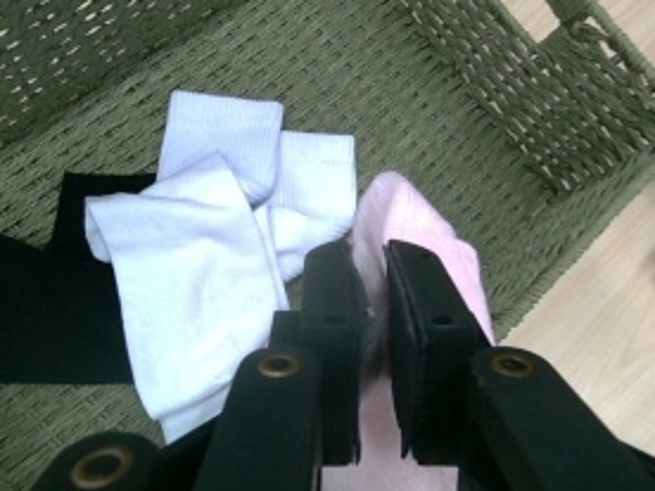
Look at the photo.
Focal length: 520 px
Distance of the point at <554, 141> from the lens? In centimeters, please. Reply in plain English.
Approximately 33.5cm.

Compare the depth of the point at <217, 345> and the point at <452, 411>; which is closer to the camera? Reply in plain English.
The point at <452, 411> is the nearer one.

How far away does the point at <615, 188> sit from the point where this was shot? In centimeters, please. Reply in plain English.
26.8cm.

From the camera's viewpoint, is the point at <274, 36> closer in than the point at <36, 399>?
no

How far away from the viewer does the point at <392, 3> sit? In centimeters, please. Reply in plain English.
Somewhere near 37.0cm.

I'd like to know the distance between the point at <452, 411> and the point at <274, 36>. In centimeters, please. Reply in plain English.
approx 31.9cm

